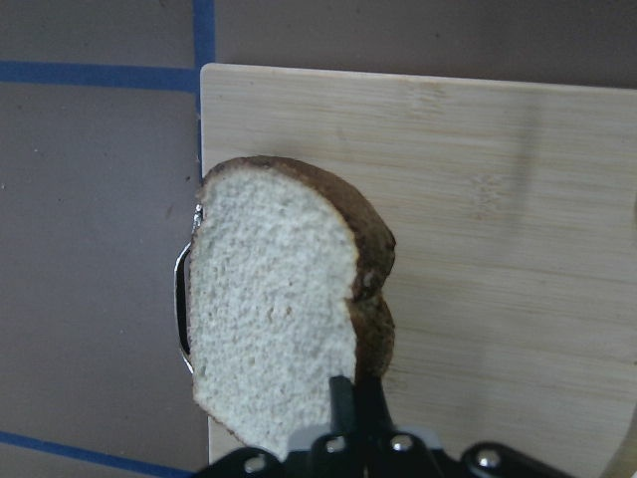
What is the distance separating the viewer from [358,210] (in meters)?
0.154

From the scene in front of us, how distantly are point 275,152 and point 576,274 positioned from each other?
140mm

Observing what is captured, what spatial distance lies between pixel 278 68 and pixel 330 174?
0.061 meters

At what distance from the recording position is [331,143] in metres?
0.198

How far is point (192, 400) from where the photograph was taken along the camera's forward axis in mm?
272

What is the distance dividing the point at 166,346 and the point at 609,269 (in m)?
0.225

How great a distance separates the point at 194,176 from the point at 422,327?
0.131 metres

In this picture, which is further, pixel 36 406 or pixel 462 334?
pixel 36 406

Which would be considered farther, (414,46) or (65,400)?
(65,400)

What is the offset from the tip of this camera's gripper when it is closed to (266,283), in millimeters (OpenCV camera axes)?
(-32, -41, 11)

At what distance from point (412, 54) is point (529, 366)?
0.149m

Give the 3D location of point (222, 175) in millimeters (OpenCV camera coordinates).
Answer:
(-36, -24, 172)

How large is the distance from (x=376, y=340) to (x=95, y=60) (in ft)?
0.606

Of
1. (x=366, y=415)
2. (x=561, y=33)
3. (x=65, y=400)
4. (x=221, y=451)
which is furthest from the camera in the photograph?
(x=65, y=400)

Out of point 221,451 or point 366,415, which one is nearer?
point 366,415

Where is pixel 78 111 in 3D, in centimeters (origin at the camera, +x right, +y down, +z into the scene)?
(-12.0, -6.3, 22.9)

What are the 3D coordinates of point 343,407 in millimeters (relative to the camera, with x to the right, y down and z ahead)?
(7, 49, 135)

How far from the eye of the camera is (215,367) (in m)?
0.197

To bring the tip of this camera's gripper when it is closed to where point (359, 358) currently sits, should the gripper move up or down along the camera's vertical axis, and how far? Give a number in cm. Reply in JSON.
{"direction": "up", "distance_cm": 1.9}

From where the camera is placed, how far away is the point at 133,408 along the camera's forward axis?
28.3cm

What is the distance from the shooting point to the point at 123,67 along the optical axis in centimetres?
21.7

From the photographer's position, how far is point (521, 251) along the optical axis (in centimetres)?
19.9

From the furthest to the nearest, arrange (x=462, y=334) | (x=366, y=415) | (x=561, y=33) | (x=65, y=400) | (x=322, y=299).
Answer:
(x=65, y=400), (x=462, y=334), (x=561, y=33), (x=322, y=299), (x=366, y=415)

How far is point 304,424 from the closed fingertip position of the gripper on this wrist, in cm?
2.7

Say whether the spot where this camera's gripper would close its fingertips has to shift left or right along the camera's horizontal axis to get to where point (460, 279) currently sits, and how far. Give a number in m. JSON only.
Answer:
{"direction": "right", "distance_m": 0.051}

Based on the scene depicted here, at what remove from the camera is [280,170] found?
0.158 metres

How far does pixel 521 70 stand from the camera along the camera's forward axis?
0.186 m
